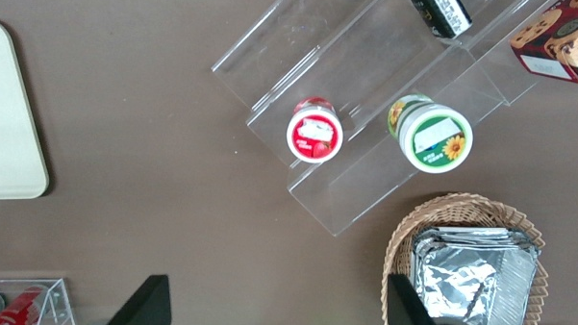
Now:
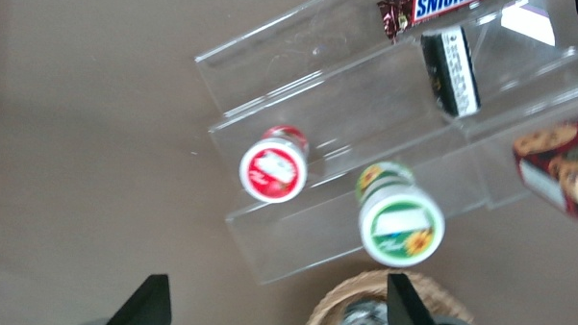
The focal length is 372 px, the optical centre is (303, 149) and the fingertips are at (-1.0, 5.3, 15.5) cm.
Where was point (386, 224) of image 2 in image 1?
[423, 141]
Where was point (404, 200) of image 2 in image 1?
[431, 116]
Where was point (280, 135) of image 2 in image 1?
[308, 105]
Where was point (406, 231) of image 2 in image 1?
[441, 141]
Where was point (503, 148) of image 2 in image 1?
[503, 51]
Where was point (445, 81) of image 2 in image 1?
[434, 9]
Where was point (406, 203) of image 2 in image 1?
[433, 117]
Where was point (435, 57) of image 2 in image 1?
out of view
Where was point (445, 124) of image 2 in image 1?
[446, 47]
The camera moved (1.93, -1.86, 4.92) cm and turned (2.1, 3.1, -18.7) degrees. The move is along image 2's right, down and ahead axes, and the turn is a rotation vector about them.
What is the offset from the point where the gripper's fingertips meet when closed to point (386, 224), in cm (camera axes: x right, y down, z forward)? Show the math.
Match in image 1: (423, 141)
Lens distortion: small
With the camera's turn undone = (423, 141) rotated by (-2.1, -3.1, 18.7) degrees = (396, 190)
Shift in y = 190 - 224 = -34 px
Pixels from centre = 190 - 149 = 41 px
Depth = (focal length * move down - pixels from centre * move ahead) / shift = (372 * (-1.86) - 41 * 4.92) / (-34) = (-691.92 - 201.72) / (-34) = -893.64 / (-34) = 26.3 cm
Right of the camera = (x - centre x) * depth / focal length = (386 - 303) * 26.3 / 372 = 5.9 cm
Down from the camera = (y - centre y) * depth / focal length = (224 - 149) * 26.3 / 372 = 5.3 cm
From the fingertips = (right, down, depth) - fingertips = (5.9, 5.3, 26.3) - (-1.0, 5.3, 15.5) = (6.9, 0.0, 10.8) cm
If I closed now, would that point be between the fingertips? no
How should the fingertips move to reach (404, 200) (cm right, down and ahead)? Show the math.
Match in image 1: (431, 116)
Lens distortion: small
With the camera's turn undone = (431, 116) rotated by (-2.1, -3.1, 18.7) degrees = (411, 169)
Shift in y = 169 - 200 = -31 px
Pixels from centre = 169 - 149 = 20 px
Depth = (focal length * move down - pixels from centre * move ahead) / shift = (372 * (-1.86) - 20 * 4.92) / (-31) = (-691.92 - 98.4) / (-31) = -790.32 / (-31) = 25.5 cm
Right of the camera = (x - centre x) * depth / focal length = (404 - 303) * 25.5 / 372 = 6.9 cm
Down from the camera = (y - centre y) * depth / focal length = (200 - 149) * 25.5 / 372 = 3.5 cm
From the fingertips = (right, down, depth) - fingertips = (6.9, 3.5, 25.5) - (-1.0, 5.3, 15.5) = (7.9, -1.8, 10.0) cm
If I closed now, would that point be between the fingertips? no
